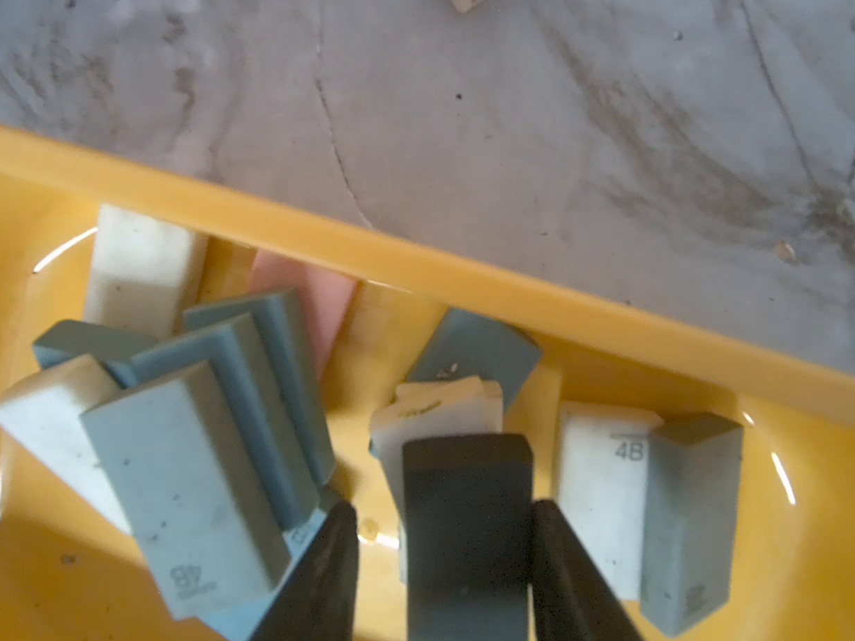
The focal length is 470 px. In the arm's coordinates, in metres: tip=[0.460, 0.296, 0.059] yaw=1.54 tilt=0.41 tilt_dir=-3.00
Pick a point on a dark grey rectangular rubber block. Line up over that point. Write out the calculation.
Dark grey rectangular rubber block: at (467, 553)
Going straight down, the gripper lands at: (449, 528)
Offset right in the image ≈ 0.004 m
Offset up in the image ≈ 0.000 m
Image right, in the arm's axes = (cos(yaw), sin(yaw)) = (cos(1.54), sin(1.54)) = (0.031, 1.000)
Image up, in the arm's axes = (-sin(yaw), cos(yaw)) = (-1.000, 0.031)
Move = offset right * image right + offset up * image up = 0.004 * (0.031, 1.000) + 0.000 * (-1.000, 0.031) = (0.000, 0.004) m
Goal = tip + move = (0.460, 0.296) + (0.000, 0.004) = (0.460, 0.300) m
Distance to move = sqrt(0.000^2 + 0.004^2) = 0.004 m
Lined up before moving (within 0.02 m)? 0.004 < 0.02, so yes
